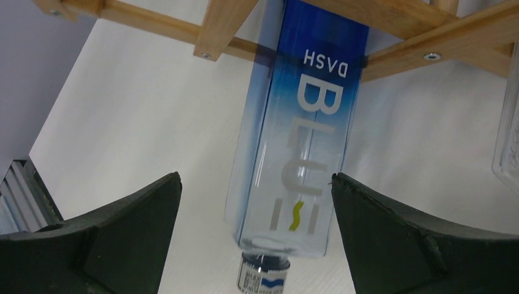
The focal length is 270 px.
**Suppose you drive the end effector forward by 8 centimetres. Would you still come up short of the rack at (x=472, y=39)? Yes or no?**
no

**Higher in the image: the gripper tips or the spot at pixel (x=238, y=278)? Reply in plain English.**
In the image, the gripper tips appear higher than the spot at pixel (x=238, y=278).

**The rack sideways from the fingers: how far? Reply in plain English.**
Measured left/right from the fingertips, the rack sits 9.9 centimetres right.

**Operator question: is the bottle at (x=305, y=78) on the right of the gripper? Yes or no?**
yes

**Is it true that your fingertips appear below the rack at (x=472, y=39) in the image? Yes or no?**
Yes.

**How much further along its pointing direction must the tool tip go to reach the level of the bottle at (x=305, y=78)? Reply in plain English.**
Along where the gripper points, the separation between its tips and the bottle at (x=305, y=78) is 4.7 centimetres.

